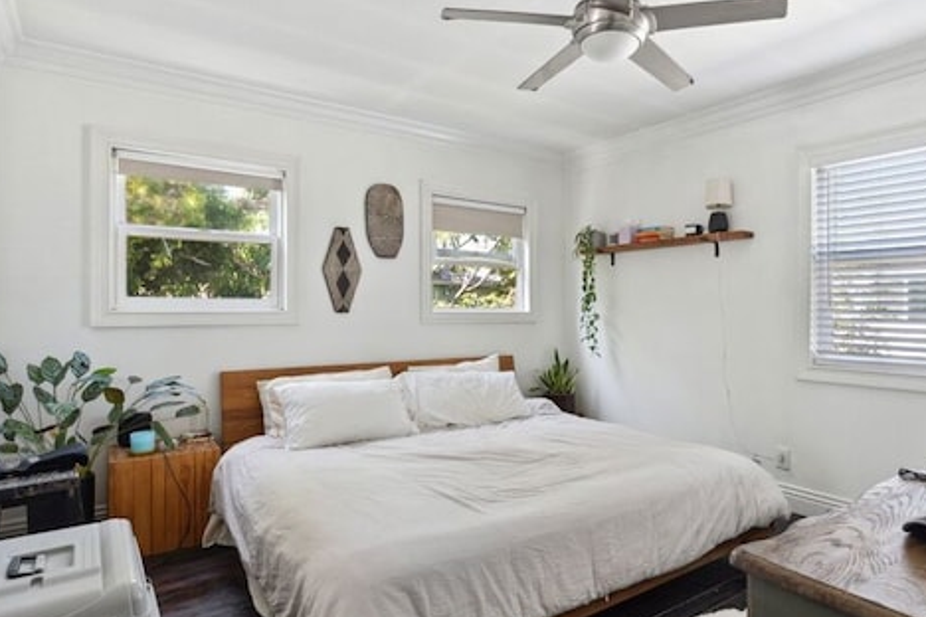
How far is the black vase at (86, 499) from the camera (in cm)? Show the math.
Opposite edges: (87, 470), (87, 522)
Real size ~ 24.4 cm
Apparent size = 522 - 470 = 52 px
Focal length ~ 590 px
Distance = focal length * real size / apparent size = 590 * 24.4 / 52 = 276.8 cm
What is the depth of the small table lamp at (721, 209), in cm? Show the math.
Opposite edges: (718, 177), (718, 233)
Real size ~ 35.6 cm
Apparent size = 233 - 177 = 56 px
Distance = focal length * real size / apparent size = 590 * 35.6 / 56 = 375.1 cm
